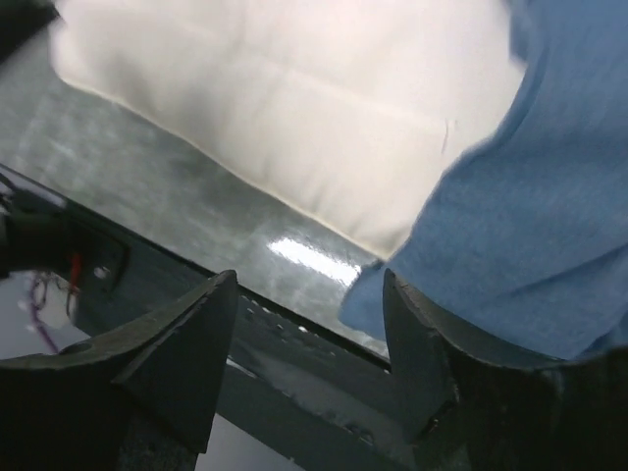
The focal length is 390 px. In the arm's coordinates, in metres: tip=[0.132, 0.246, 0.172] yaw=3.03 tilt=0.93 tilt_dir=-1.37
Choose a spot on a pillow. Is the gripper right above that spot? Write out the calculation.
Pillow: pixel (339, 105)
Spot straight below the gripper: (377, 262)
Offset right in the image ≈ -0.020 m
Offset up in the image ≈ 0.096 m
Image right, in the arm's axes = (cos(yaw), sin(yaw)) = (cos(3.03), sin(3.03)) = (-0.994, 0.111)
Image up, in the arm's axes = (-sin(yaw), cos(yaw)) = (-0.111, -0.994)
Move = offset right · image right + offset up · image up = -0.020 · (-0.994, 0.111) + 0.096 · (-0.111, -0.994) = (0.009, -0.098) m
New position = tip + move = (0.132, 0.246) + (0.009, -0.098) = (0.141, 0.148) m
Distance to move = √(0.009² + (-0.098)²) = 0.098 m
Lined up (within 0.02 m)? 0.098 ≥ 0.02, so no
